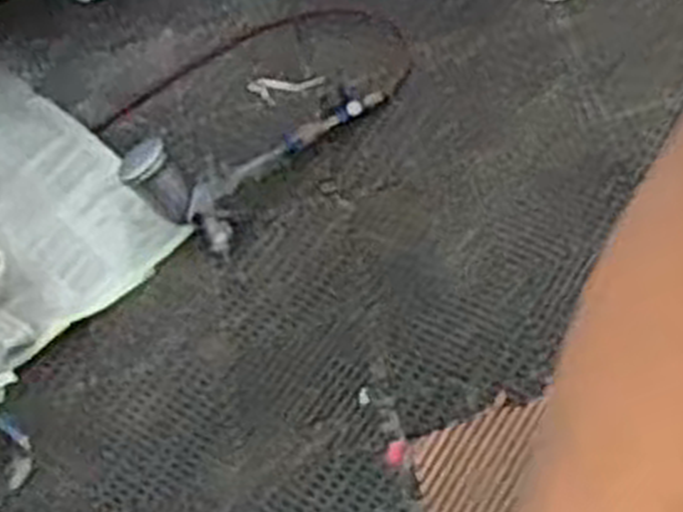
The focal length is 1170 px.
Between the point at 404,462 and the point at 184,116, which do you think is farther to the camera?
the point at 184,116

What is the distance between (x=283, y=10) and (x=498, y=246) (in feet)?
1.932

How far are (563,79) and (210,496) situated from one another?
2.614ft

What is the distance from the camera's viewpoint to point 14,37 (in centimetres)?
184.5

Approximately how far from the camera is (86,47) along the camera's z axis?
1.885 m

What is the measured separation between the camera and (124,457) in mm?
1574

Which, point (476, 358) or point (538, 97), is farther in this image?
point (538, 97)

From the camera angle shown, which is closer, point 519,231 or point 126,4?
point 519,231

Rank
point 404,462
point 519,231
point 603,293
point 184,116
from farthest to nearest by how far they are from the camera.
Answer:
point 184,116 → point 519,231 → point 404,462 → point 603,293

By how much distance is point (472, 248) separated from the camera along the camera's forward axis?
164.5cm

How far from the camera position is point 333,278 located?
1644mm

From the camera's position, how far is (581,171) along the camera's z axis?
1.675 meters

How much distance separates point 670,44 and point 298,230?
0.623 meters

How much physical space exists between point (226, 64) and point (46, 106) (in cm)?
28.5

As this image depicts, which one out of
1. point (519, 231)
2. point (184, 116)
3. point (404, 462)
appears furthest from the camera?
point (184, 116)

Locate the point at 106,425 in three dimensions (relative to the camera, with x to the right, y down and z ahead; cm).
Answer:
(-31.3, 22.9, 159.1)

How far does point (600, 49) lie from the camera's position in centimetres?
176.7

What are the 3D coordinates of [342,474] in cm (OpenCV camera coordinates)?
(0.1, 28.3, 150.4)

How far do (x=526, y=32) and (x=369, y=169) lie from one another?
1.106ft

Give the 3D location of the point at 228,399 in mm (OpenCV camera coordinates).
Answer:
(-152, 195, 1599)

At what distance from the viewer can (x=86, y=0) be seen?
72.84 inches

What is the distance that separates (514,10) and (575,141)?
244 millimetres

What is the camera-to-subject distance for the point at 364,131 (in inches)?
68.22
